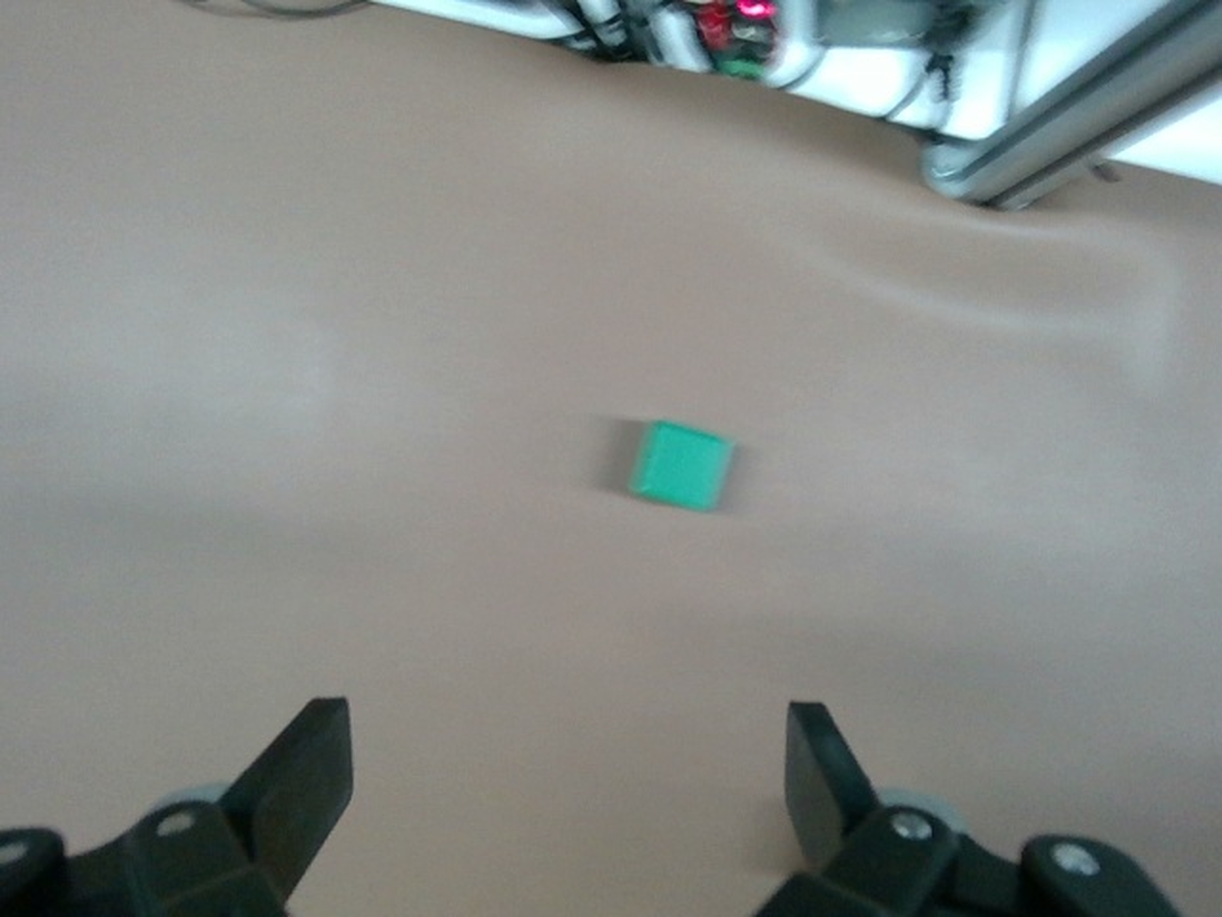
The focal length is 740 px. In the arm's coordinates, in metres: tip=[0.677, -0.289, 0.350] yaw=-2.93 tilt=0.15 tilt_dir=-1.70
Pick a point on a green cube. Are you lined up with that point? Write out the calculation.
Green cube: pixel (684, 459)
Spot straight below the gripper: (579, 580)
Offset right in the image ≈ 0.069 m
Offset up in the image ≈ 0.082 m
Image right, in the arm's axes = (cos(yaw), sin(yaw)) = (cos(-2.93), sin(-2.93)) = (-0.978, -0.210)
Image up, in the arm's axes = (-sin(yaw), cos(yaw)) = (0.210, -0.978)
Move = offset right * image right + offset up * image up = 0.069 * (-0.978, -0.210) + 0.082 * (0.210, -0.978) = (-0.050, -0.095) m
New position = tip + move = (0.677, -0.289) + (-0.050, -0.095) = (0.627, -0.384) m
Length of the move = sqrt((-0.050)^2 + (-0.095)^2) = 0.107 m
Lined up (within 0.02 m)? 0.107 >= 0.02, so no
